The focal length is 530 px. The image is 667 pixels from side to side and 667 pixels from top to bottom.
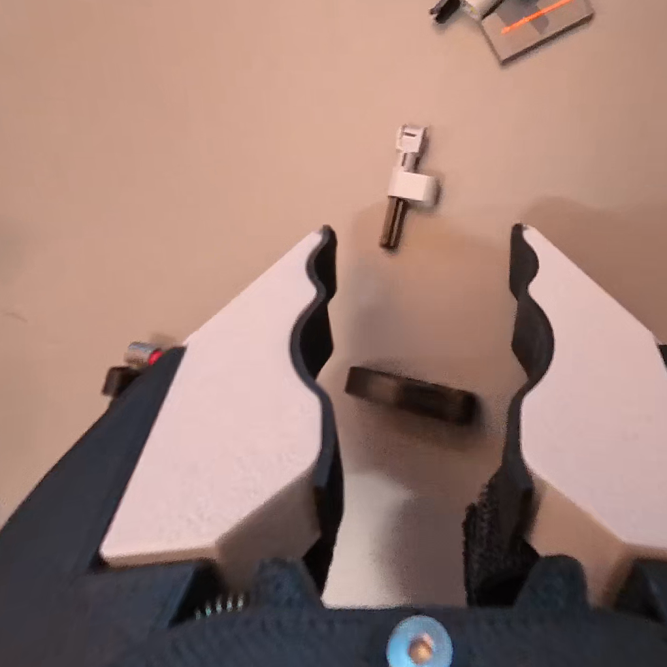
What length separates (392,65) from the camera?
16.4 centimetres

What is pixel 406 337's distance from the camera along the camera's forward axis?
161mm

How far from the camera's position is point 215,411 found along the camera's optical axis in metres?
0.085

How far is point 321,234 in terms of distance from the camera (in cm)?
12.7

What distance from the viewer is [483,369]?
154 mm

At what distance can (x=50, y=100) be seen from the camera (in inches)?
8.00

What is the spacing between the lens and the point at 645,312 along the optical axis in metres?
0.139

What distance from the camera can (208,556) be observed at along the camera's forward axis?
6.8 cm

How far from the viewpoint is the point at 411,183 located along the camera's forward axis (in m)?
0.154

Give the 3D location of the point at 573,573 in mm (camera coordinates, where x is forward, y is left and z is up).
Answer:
(57, -27, -26)
